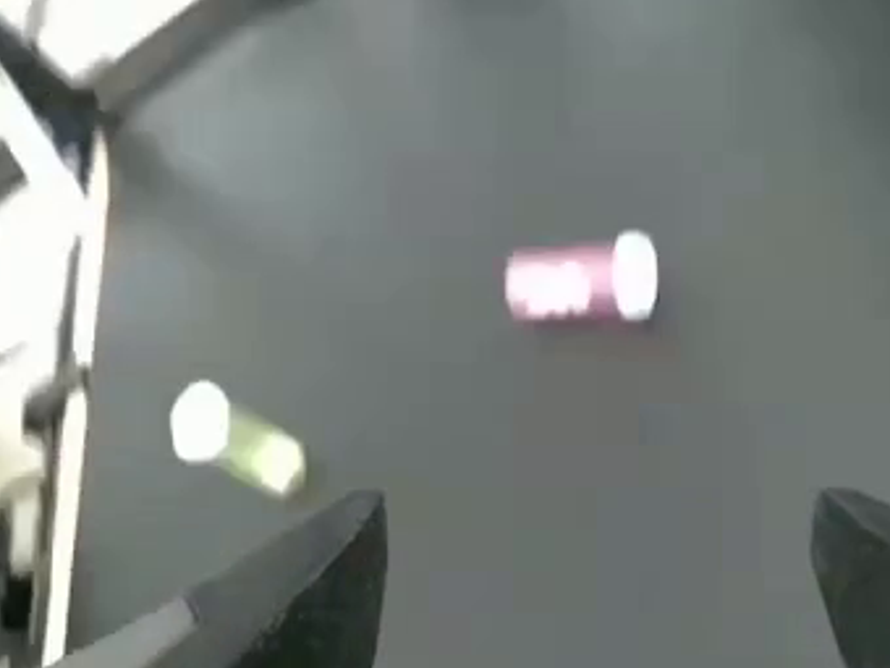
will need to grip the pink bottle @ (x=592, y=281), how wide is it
My estimate is 3.0 centimetres.

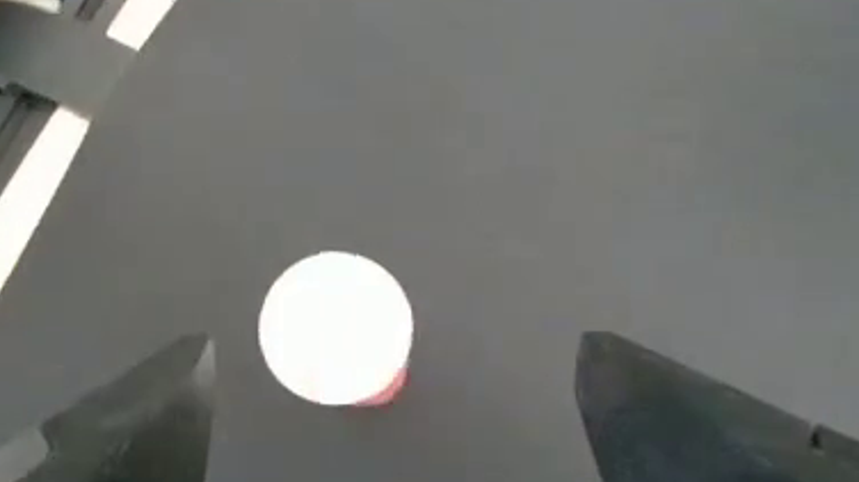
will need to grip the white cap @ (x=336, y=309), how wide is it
My estimate is 2.7 centimetres.

